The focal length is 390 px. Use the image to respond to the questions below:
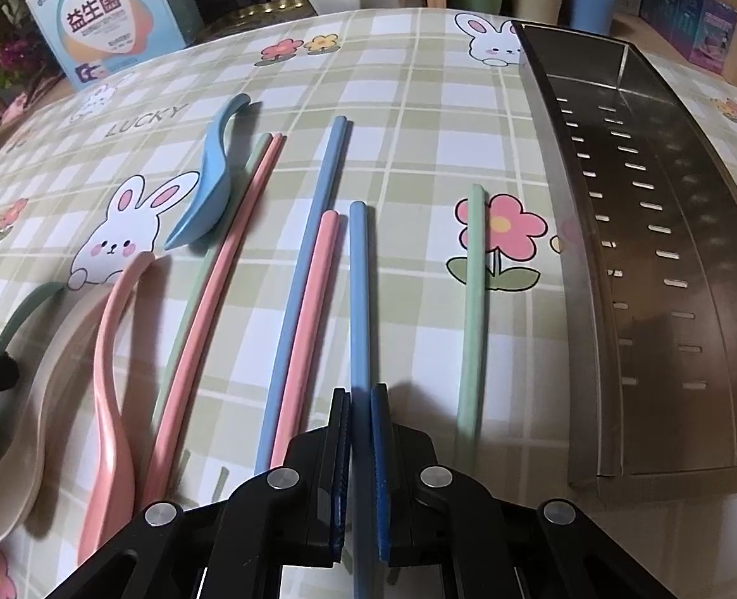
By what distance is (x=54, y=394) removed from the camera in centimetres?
14.4

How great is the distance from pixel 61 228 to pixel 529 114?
32.4 cm

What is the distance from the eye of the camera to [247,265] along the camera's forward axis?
16.7 centimetres

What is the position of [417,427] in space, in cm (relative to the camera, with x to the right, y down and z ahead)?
(1.6, 4.2, 12.3)

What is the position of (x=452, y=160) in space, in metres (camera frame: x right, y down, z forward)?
(0.043, -0.071, 0.188)

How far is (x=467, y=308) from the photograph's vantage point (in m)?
0.142

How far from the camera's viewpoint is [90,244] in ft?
0.644

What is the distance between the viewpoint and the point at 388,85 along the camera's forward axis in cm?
23.7

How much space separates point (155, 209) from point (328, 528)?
206mm

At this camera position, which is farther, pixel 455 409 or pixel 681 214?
pixel 681 214

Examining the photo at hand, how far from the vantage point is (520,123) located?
0.202m

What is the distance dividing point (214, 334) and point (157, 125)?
0.728 ft

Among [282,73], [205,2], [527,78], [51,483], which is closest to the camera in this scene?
[51,483]

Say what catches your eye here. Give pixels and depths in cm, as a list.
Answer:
- green chopstick (471, 295): 14.2 cm
- blue chopstick (359, 295): 14.9 cm

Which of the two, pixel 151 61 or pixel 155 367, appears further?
pixel 151 61

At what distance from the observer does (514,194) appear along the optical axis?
0.171 m

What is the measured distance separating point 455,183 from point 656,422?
0.137 meters

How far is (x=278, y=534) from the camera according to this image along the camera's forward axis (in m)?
0.060
